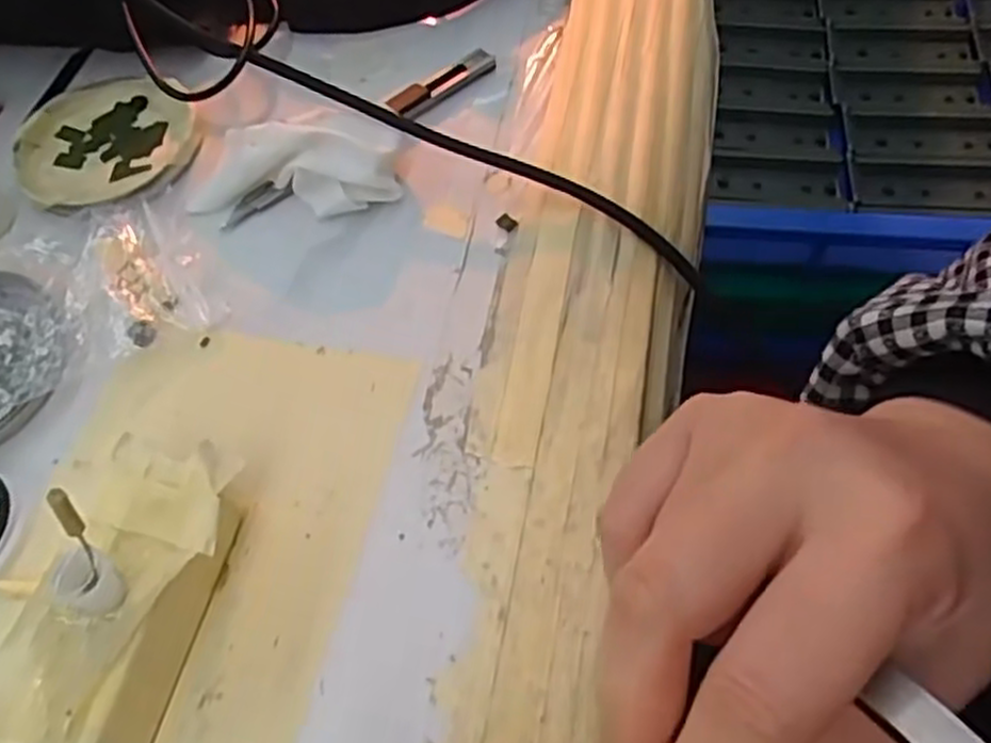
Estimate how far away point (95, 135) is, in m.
0.360
